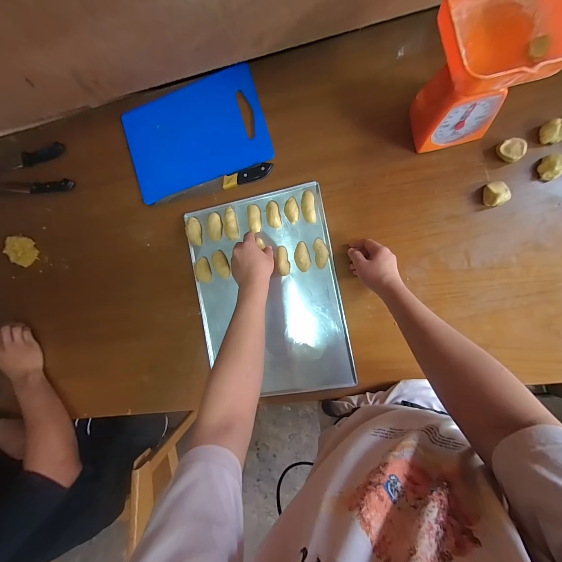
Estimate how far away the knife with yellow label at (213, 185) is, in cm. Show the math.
Edges: (153, 204), (272, 167)
Physical size ≈ 29.1 cm
Size in the image = √((272 − 153)² + (204 − 167)²) = 125 px
Focal length ≈ 250 px
Depth = focal length × physical size ÷ size in the image = 250 × 29.1 ÷ 125 = 58.2 cm
